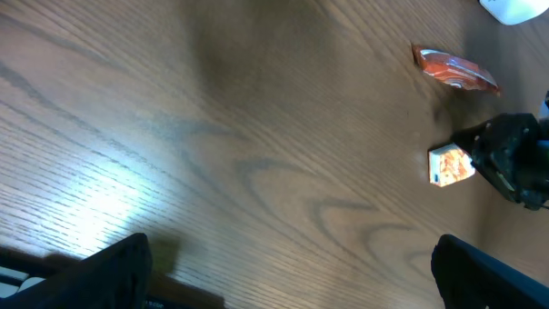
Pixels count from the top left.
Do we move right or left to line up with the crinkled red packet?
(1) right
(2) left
1
